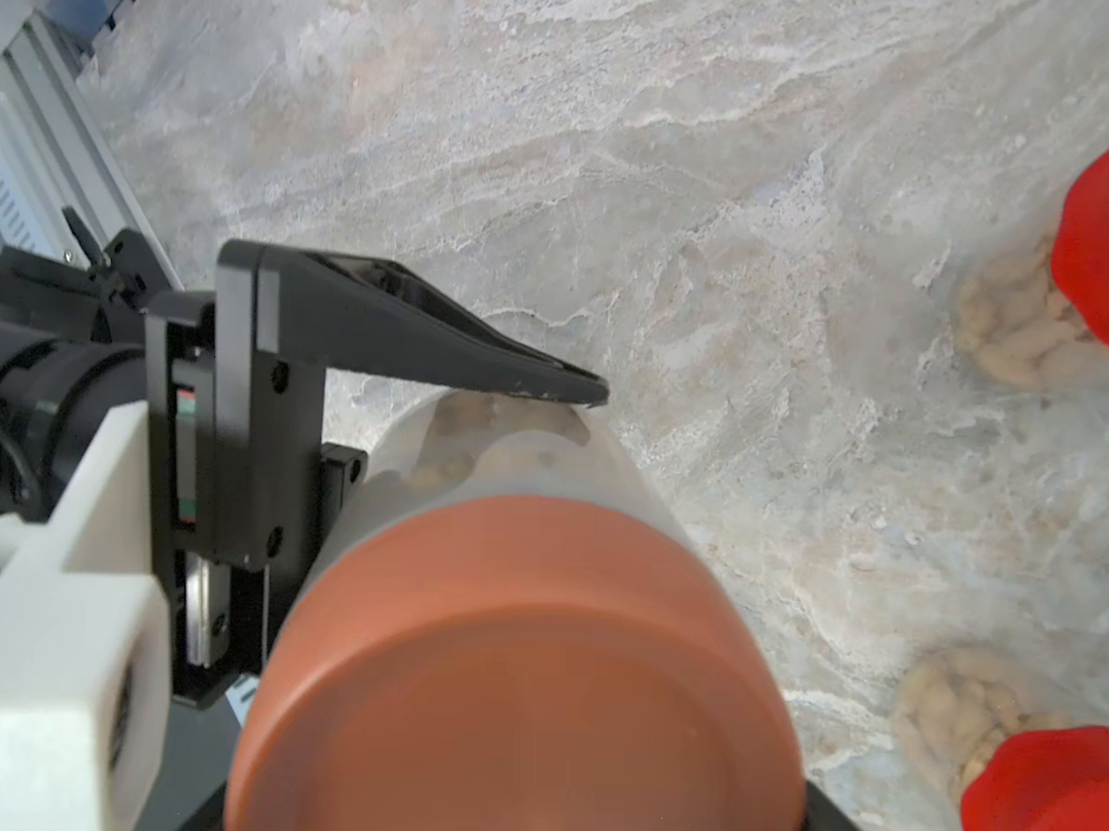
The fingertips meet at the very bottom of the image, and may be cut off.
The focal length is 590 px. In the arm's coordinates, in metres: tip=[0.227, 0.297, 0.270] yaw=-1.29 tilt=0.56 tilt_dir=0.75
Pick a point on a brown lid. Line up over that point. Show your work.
Brown lid: at (516, 792)
Where the gripper would land: (532, 810)
Gap right in the image ≈ 0.003 m
Gap up in the image ≈ 0.011 m
Image right, in the arm's axes = (cos(yaw), sin(yaw)) = (cos(-1.29), sin(-1.29)) = (0.277, -0.961)
Image up, in the arm's axes = (-sin(yaw), cos(yaw)) = (0.961, 0.277)
Move = gap right · image right + gap up · image up = 0.003 · (0.277, -0.961) + 0.011 · (0.961, 0.277) = (0.011, 0.000) m
Goal = tip + move = (0.227, 0.297) + (0.011, 0.000) = (0.238, 0.297) m
Distance to move = √(0.011² + 0.000²) = 0.011 m
Lined up before the move (within 0.02 m)? 0.011 < 0.02, so yes
